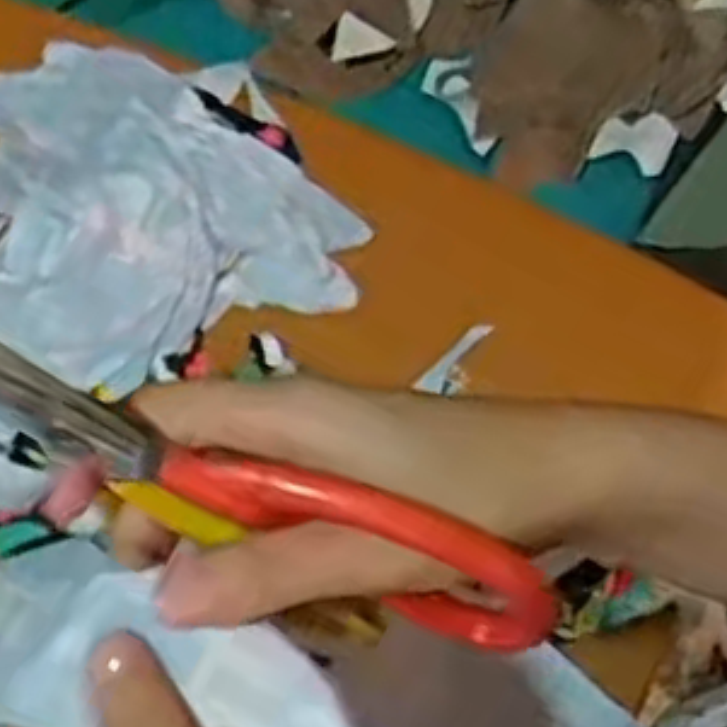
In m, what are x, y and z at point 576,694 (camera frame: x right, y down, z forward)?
(0.084, 0.131, 0.571)

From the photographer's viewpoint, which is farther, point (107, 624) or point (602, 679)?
point (602, 679)

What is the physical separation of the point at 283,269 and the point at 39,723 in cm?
34.5

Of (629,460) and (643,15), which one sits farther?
(643,15)

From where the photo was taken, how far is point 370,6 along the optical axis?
2.700ft

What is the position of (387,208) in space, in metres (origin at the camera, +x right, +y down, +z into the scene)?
(0.011, -0.073, 0.674)

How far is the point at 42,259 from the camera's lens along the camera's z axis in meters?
0.650

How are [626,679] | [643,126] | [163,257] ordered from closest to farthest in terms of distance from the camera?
[626,679] < [163,257] < [643,126]

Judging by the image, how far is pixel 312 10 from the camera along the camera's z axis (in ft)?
2.685

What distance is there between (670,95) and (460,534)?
50.8 centimetres

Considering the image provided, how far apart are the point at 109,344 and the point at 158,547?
0.278 m

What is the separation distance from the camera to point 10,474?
618 mm

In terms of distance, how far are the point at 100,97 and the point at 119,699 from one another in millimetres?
418

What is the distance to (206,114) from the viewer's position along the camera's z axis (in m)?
0.682

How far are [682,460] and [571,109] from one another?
46.8 cm

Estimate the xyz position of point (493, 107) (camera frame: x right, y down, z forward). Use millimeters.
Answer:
(74, -145, 808)

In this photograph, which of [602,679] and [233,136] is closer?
[602,679]

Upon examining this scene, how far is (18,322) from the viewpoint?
646mm

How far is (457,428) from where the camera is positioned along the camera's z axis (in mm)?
360

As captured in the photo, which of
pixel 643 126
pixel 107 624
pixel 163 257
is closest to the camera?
pixel 107 624

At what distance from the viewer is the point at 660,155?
0.775 m

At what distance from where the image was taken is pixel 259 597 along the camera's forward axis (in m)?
0.335

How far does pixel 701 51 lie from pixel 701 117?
3.5cm
